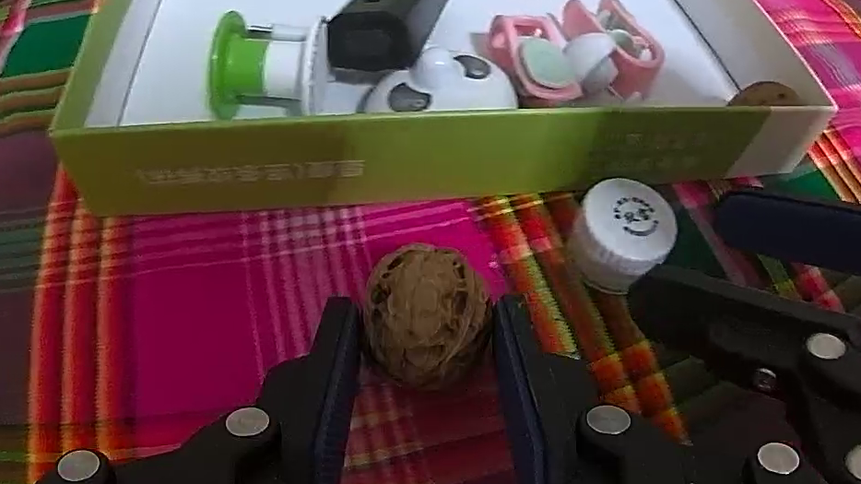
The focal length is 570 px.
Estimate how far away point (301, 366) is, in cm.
9.5
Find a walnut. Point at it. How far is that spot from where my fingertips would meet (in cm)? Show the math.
Where the fingertips would meet: at (423, 314), depth ~ 13.1 cm
Walnut: at (427, 316), depth ~ 10.8 cm
Forward = object depth - fingertip depth = 10.8 - 13.1 = -2.3 cm
Right of the fingertips ~ 0.1 cm
Down from the fingertips ~ -0.6 cm
Total distance = sqrt(forward**2 + right**2 + down**2) = sqrt((-2.3)**2 + 0.1**2 + (-0.6)**2) = 2.4 cm
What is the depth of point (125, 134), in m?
0.122
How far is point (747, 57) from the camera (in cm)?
20.3
